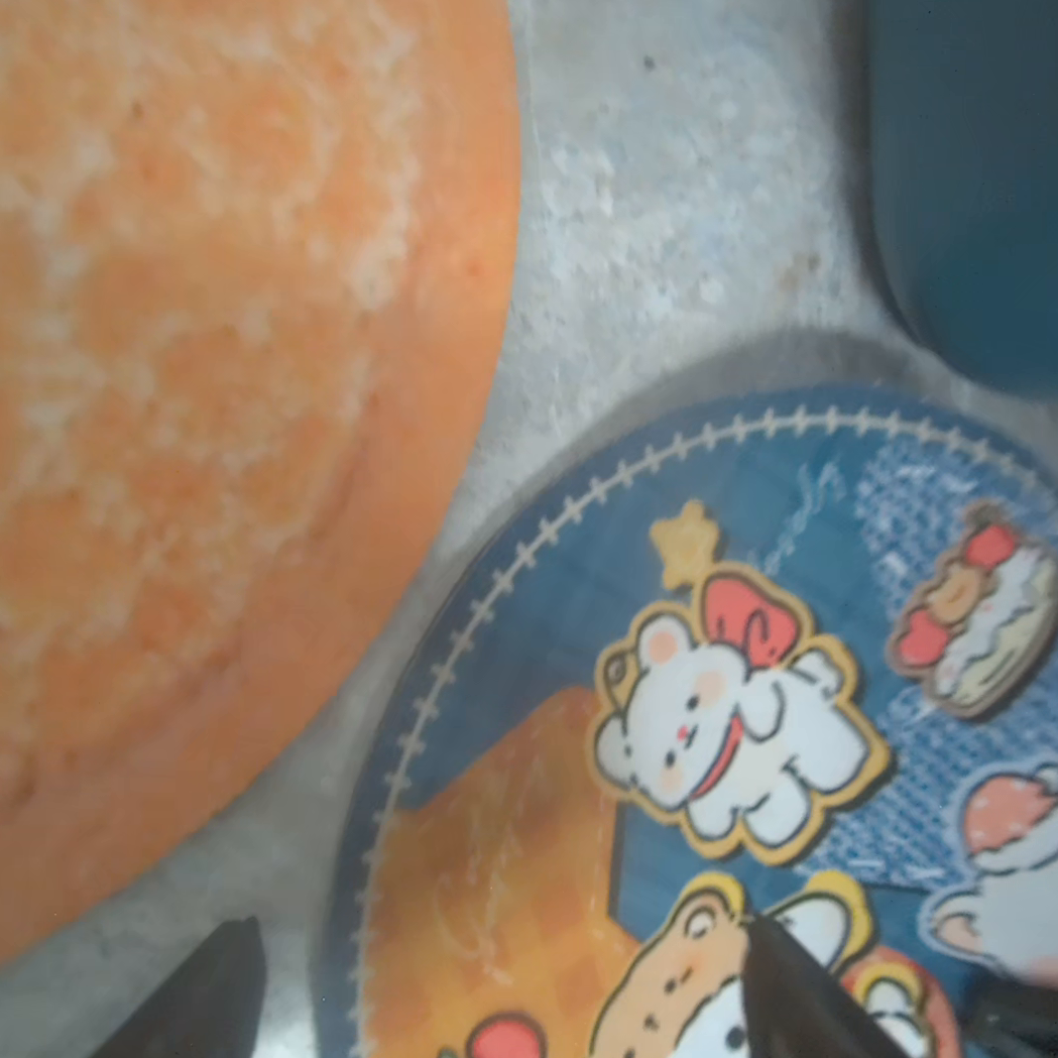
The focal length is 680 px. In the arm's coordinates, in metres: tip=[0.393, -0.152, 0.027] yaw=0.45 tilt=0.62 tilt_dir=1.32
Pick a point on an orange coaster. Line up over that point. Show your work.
Orange coaster: at (42, 217)
Where the gripper would land: (482, 889)
Error right in the image ~ -0.056 m
Error up in the image ~ 0.085 m
Image right, in the arm's axes = (cos(yaw), sin(yaw)) = (cos(0.45), sin(0.45)) = (0.900, 0.435)
Image up, in the arm's axes = (-sin(yaw), cos(yaw)) = (-0.435, 0.900)
Move = error right * image right + error up * image up = -0.056 * (0.900, 0.435) + 0.085 * (-0.435, 0.900) = (-0.087, 0.052) m
New position = tip + move = (0.393, -0.152) + (-0.087, 0.052) = (0.306, -0.100) m
Length of the move = sqrt((-0.087)**2 + 0.052**2) = 0.101 m
Already lined up (within 0.02 m)? 0.101 >= 0.02, so no
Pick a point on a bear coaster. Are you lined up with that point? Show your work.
Bear coaster: at (755, 692)
Where the gripper would land: (482, 889)
Error right in the image ~ 0.052 m
Error up in the image ~ 0.025 m
Image right, in the arm's axes = (cos(yaw), sin(yaw)) = (cos(0.45), sin(0.45)) = (0.900, 0.435)
Image up, in the arm's axes = (-sin(yaw), cos(yaw)) = (-0.435, 0.900)
Move = error right * image right + error up * image up = 0.052 * (0.900, 0.435) + 0.025 * (-0.435, 0.900) = (0.036, 0.045) m
New position = tip + move = (0.393, -0.152) + (0.036, 0.045) = (0.429, -0.107) m
Length of the move = sqrt(0.036**2 + 0.045**2) = 0.058 m
Lined up (within 0.02 m)? 0.058 >= 0.02, so no
